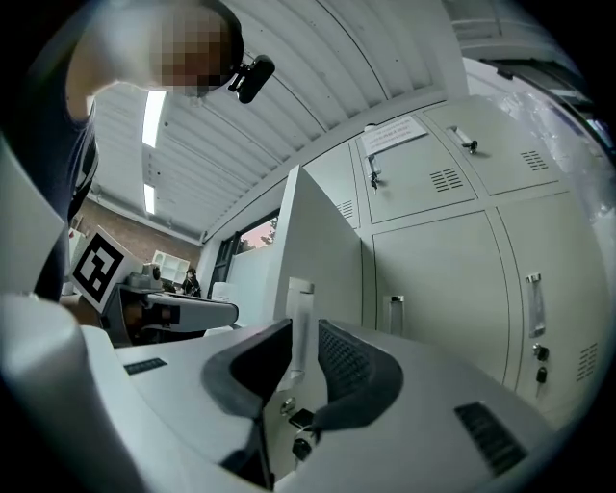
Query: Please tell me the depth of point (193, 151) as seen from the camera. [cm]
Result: 145.8 cm
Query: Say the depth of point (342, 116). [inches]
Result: 45.4 in
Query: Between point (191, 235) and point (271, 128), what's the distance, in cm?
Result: 359.5 cm
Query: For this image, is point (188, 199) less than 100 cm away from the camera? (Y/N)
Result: N
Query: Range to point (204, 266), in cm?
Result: 304.6 cm
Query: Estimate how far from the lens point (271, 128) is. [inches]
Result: 51.4 in
